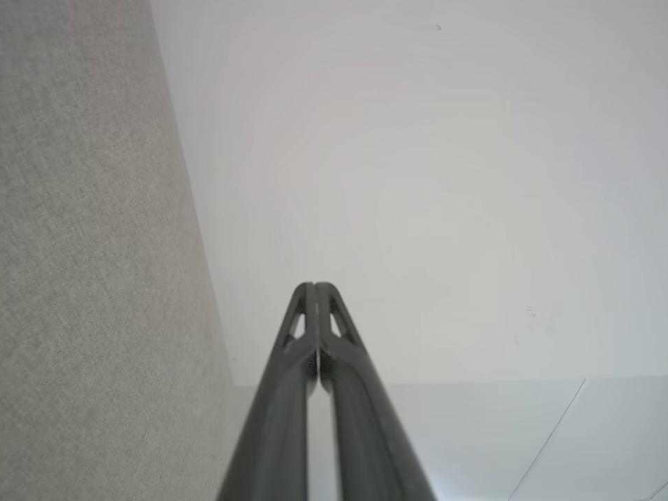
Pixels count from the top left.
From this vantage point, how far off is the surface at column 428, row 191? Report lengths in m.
0.55
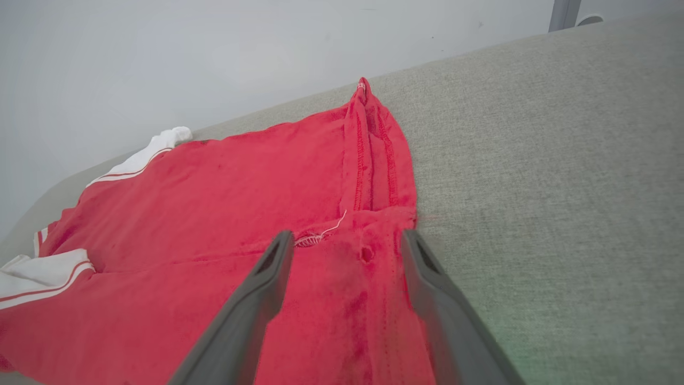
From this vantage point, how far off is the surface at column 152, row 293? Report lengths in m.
0.21
